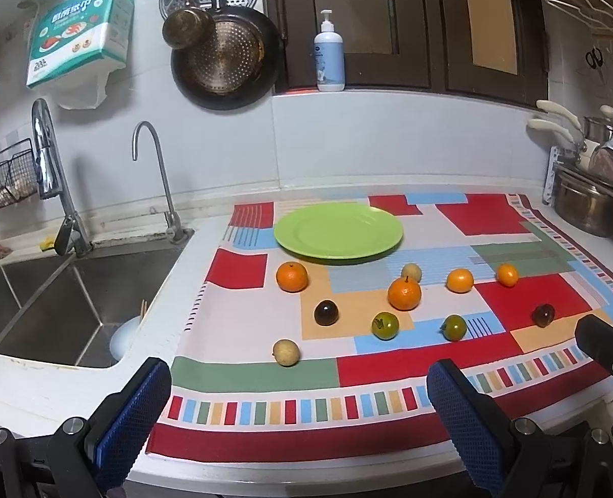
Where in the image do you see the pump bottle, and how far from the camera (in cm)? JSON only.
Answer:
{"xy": [330, 57], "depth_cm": 54.3}

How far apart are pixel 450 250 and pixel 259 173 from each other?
0.41 m

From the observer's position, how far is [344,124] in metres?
0.61

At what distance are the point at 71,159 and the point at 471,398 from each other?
2.824ft

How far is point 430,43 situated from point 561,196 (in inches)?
19.14

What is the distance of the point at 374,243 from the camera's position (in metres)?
0.48

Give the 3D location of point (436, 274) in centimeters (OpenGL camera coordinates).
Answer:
(18.5, -3.4, -41.4)

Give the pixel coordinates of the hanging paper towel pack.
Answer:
(80, 37)

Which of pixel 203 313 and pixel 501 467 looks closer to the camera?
pixel 501 467

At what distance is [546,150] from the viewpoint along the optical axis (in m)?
0.62

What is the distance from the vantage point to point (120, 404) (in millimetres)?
69

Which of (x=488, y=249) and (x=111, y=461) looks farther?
(x=488, y=249)

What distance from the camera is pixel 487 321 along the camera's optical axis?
318 millimetres

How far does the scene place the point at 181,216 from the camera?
2.194 ft

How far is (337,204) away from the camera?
0.61 meters

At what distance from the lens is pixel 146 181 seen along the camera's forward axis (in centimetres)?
64.1

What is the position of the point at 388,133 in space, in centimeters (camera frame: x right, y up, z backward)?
(17.6, 24.9, -61.9)

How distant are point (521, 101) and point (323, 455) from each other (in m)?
0.90

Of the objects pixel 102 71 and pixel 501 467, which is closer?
pixel 501 467
